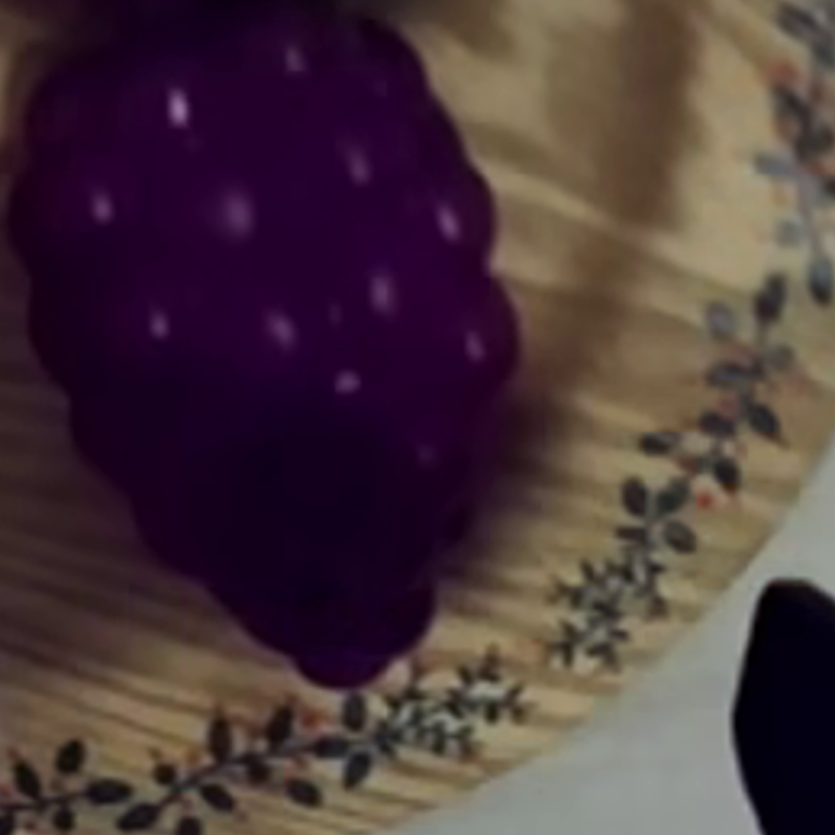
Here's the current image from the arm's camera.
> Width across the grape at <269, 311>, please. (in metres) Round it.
approx. 0.06 metres
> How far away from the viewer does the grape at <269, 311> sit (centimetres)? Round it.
approx. 16 centimetres
